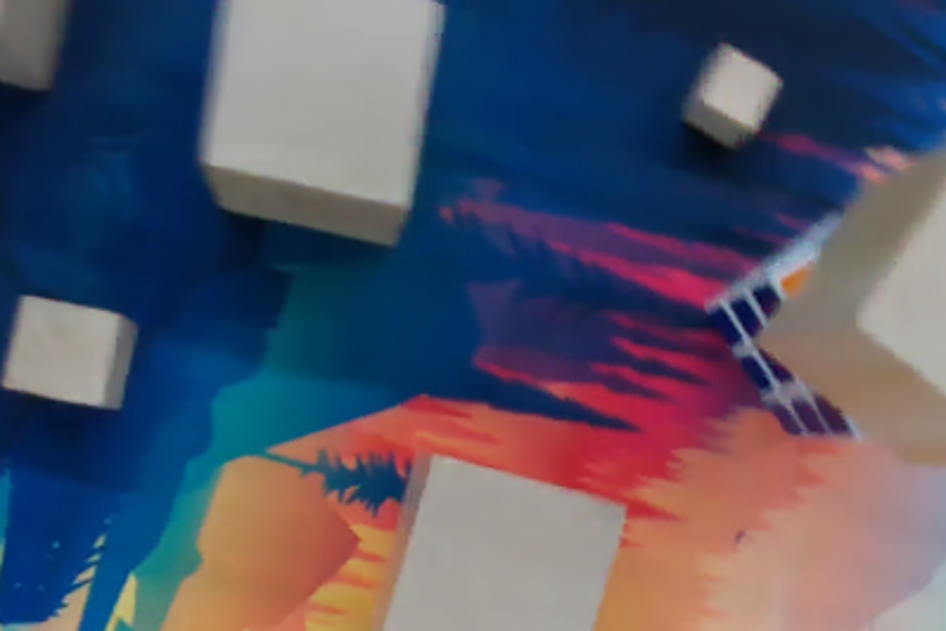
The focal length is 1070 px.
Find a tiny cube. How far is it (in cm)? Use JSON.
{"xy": [72, 340], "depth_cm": 32.7}
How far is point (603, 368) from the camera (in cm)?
37.1
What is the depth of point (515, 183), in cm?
36.7
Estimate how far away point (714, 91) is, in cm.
35.1
